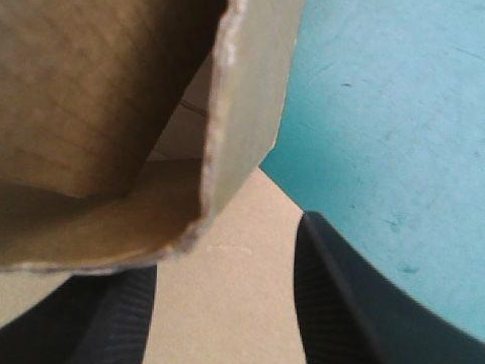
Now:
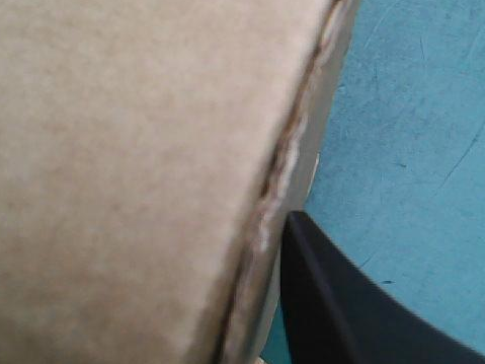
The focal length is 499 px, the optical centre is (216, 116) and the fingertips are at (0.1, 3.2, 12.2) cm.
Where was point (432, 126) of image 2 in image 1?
out of view
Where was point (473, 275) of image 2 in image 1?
[430, 87]
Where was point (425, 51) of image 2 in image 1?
out of view
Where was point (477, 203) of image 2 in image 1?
[454, 18]
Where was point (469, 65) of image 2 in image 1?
out of view
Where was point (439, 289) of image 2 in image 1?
[394, 96]
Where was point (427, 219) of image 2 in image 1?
[400, 30]
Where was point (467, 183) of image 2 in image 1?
out of view
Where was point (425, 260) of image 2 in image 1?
[388, 69]
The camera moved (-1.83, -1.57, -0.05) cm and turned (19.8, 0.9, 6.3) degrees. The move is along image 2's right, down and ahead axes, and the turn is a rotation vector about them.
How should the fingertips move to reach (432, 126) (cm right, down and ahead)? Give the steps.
Match in image 1: out of view, so can't triangulate
Depth ≈ 25.1 cm
Right of the camera = (x - centre x) × depth / focal length = (432 - 216) × 25.1 / 499 = 10.9 cm
Down from the camera = (y - centre y) × depth / focal length = (126 - 116) × 25.1 / 499 = 0.5 cm
Offset = (right, down, depth) - fingertips = (10.9, 0.5, 25.1) - (0.1, 3.2, 12.2) = (10.8, -2.7, 12.9) cm
Would the fingertips close on that exact spot? no
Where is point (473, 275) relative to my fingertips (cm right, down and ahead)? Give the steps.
Match in image 1: (430, 87)
Lens distortion: small
Without the rotation = (430, 87) rotated by (-19.8, -0.9, -6.3) degrees = (433, 239)
Shift in x = 433 - 473 = -40 px
Pixels from centre = 433 - 216 = 217 px
Depth = (focal length × move right - pixels from centre × move ahead) / shift = (499 × (-1.83) - 217 × (-0.05)) / (-40) = (-913.17 - (-10.85)) / (-40) = -902.32 / (-40) = 22.6 cm
Right of the camera ≈ 11.5 cm
Down from the camera ≈ 7.1 cm
Offset = (right, down, depth) - fingertips = (11.5, 7.1, 22.6) - (0.1, 3.2, 12.2) = (11.4, 3.9, 10.4) cm
Would the fingertips close on that exact spot? no
